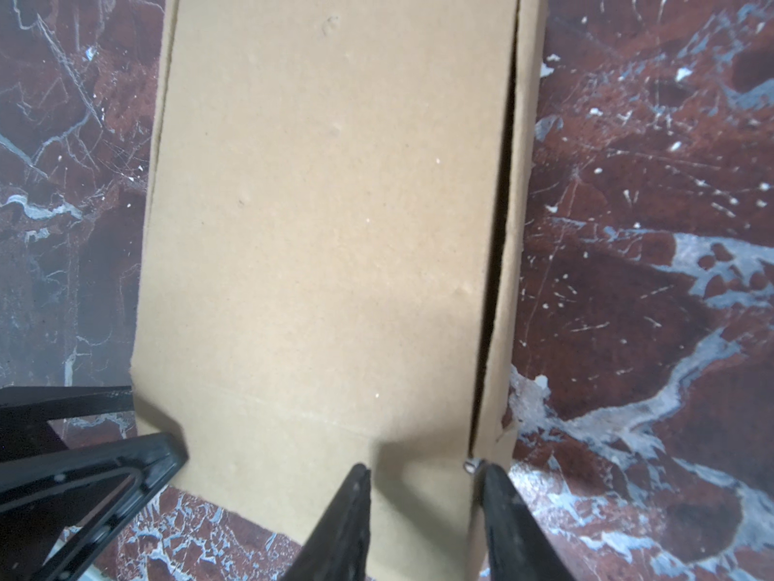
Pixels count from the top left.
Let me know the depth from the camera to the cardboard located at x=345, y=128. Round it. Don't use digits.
eleven centimetres

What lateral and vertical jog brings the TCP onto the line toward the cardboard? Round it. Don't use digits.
left: two centimetres, up: eight centimetres

